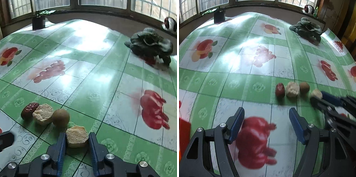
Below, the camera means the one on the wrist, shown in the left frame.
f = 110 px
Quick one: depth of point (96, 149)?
83 millimetres.

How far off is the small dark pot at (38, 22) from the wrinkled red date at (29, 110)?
416 millimetres.

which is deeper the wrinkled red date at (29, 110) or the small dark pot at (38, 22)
The small dark pot.

